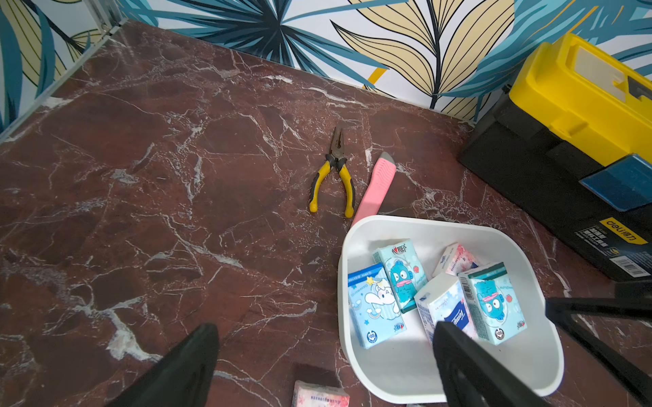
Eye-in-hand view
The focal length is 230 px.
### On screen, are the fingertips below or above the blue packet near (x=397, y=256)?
Below

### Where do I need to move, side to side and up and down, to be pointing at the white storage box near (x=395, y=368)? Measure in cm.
7.7 centimeters right and 18.0 centimeters down

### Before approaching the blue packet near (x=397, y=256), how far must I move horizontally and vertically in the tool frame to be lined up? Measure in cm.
9.0 centimeters right and 9.7 centimeters down

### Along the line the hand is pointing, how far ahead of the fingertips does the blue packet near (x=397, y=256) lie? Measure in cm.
Approximately 16.4 centimeters

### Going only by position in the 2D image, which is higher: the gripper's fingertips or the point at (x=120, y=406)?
The gripper's fingertips

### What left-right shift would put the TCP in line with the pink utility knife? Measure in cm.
9.3 centimeters right

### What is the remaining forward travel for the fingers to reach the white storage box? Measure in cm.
Approximately 8.6 centimeters

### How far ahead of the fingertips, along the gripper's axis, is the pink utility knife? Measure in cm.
Approximately 28.2 centimeters

